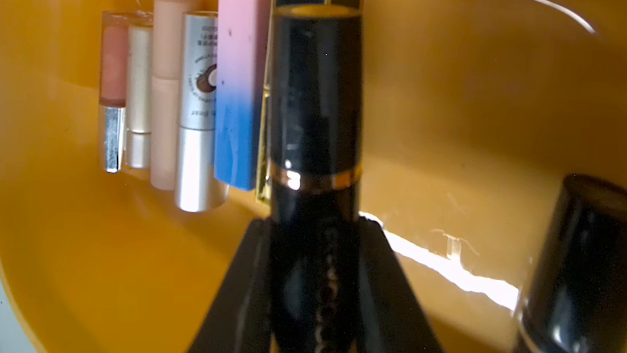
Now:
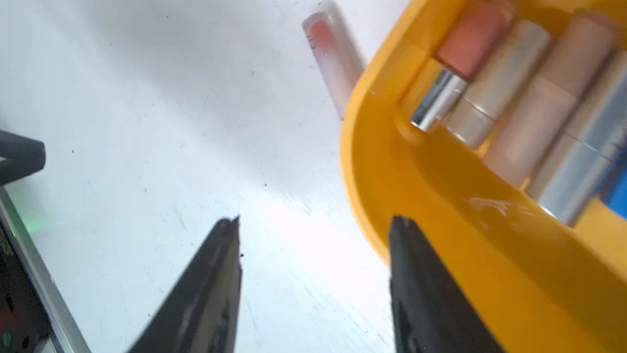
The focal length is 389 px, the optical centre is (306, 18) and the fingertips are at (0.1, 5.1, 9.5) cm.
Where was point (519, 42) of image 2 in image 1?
[134, 51]
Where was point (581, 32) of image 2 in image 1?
[160, 15]
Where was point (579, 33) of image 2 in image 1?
[159, 17]
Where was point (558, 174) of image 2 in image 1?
[184, 166]
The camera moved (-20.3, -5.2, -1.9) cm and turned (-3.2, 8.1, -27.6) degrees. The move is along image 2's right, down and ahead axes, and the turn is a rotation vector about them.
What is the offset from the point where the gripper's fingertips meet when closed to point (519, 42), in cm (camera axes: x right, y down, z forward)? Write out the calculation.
Same point in image 1: (134, 51)
Lens distortion: small
With the camera's turn undone = (134, 51) rotated by (3.2, -8.1, 27.6) degrees = (75, -72)
Shift in x = 75 - 519 = -444 px
Pixels from centre = 75 - 306 = -231 px
Depth = (focal length * move right - pixels from centre * move ahead) / shift = (389 * (-20.3) - (-231) * (-1.9)) / (-444) = (-7896.7 - 438.9) / (-444) = -8335.6 / (-444) = 18.8 cm
Right of the camera = (x - centre x) * depth / focal length = (519 - 306) * 18.8 / 389 = 10.3 cm
Down from the camera = (y - centre y) * depth / focal length = (42 - 18) * 18.8 / 389 = 1.2 cm
Offset = (right, down, depth) - fingertips = (10.3, 1.2, 18.8) - (0.1, 5.1, 9.5) = (10.2, -3.9, 9.3) cm
Is that point where the fingertips would close? no
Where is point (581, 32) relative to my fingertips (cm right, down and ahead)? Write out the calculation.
Same point in image 1: (160, 15)
Lens distortion: small
With the camera's turn undone = (160, 15) rotated by (3.2, -8.1, 27.6) degrees = (119, -93)
Shift in x = 119 - 581 = -462 px
Pixels from centre = 119 - 306 = -187 px
Depth = (focal length * move right - pixels from centre * move ahead) / shift = (389 * (-20.3) - (-187) * (-1.9)) / (-462) = (-7896.7 - 355.3) / (-462) = -8252 / (-462) = 17.9 cm
Right of the camera = (x - centre x) * depth / focal length = (581 - 306) * 17.9 / 389 = 12.7 cm
Down from the camera = (y - centre y) * depth / focal length = (32 - 18) * 17.9 / 389 = 0.6 cm
Offset = (right, down, depth) - fingertips = (12.7, 0.6, 17.9) - (0.1, 5.1, 9.5) = (12.6, -4.5, 8.4) cm
Is that point where the fingertips would close? no
